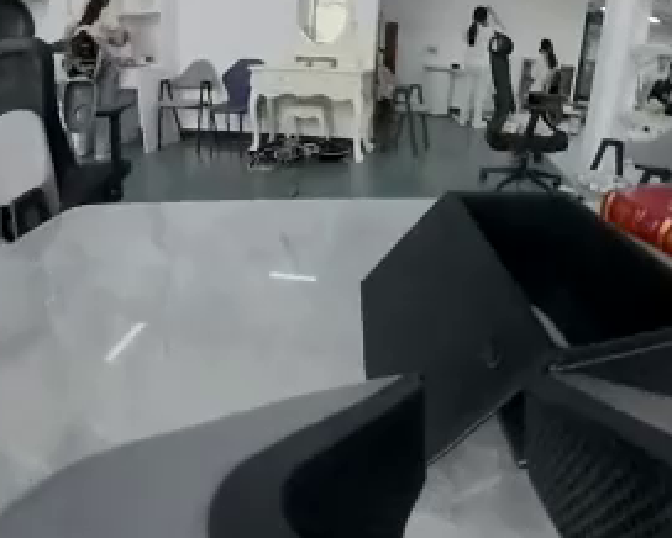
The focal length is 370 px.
the black box at pixel (445, 299) z-depth (metres) = 0.24
depth gap the point at (292, 149) vs the point at (347, 186) (metres) = 0.46
the point at (670, 159) to the black box at pixel (445, 299) dist (metres) = 1.61
the point at (670, 159) observed depth (metres) = 1.08
camera depth of the point at (319, 50) (metres) = 3.11
the point at (668, 250) camera distance (metres) = 0.35
the point at (562, 6) depth estimate (metres) = 3.64
